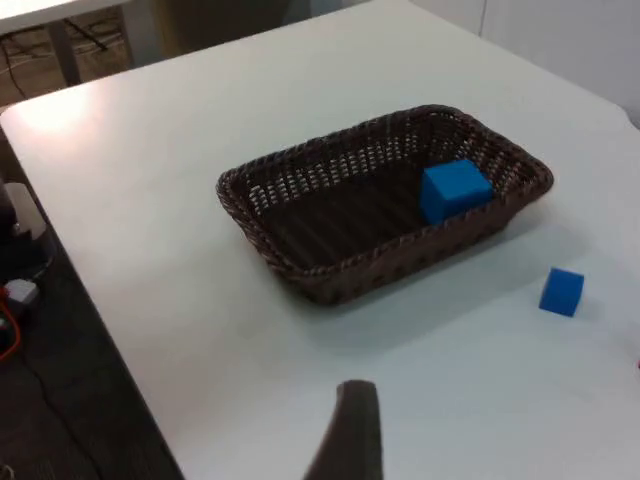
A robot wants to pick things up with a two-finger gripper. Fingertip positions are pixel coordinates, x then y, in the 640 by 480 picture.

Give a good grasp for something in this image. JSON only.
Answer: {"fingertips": [[530, 289], [589, 307]]}

